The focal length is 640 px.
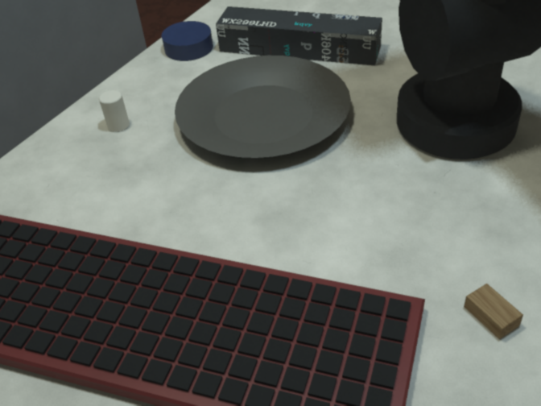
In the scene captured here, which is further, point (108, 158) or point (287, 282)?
point (108, 158)

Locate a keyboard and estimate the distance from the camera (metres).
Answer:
(160, 318), 0.481 metres

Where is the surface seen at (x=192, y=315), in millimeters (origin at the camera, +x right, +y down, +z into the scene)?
(-58, 84, 481)

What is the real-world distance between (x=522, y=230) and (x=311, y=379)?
23.4 centimetres

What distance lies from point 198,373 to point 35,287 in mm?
160

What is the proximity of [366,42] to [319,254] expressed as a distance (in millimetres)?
300

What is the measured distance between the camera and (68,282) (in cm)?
51.7

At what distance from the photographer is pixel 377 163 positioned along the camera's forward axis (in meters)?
0.62

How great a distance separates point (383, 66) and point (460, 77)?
17.5 cm

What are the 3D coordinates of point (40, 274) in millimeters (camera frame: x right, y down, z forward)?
(-185, 58, 522)

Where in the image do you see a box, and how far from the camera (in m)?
[300, 35], 0.741 m

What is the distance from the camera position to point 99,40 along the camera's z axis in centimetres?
109.2

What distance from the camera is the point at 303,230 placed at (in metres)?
0.56

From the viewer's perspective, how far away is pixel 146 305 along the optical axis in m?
0.49

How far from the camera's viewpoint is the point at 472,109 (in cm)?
59.8

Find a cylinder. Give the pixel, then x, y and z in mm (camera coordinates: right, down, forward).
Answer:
[114, 110], at (-161, -95, 666)

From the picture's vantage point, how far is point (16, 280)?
0.52 m

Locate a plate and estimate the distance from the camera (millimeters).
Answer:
(262, 106), 692 millimeters

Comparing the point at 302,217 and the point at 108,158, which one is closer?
the point at 302,217

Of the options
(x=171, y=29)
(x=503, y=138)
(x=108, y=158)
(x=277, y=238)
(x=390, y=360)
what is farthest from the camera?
(x=171, y=29)

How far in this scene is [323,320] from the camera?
46.8 cm
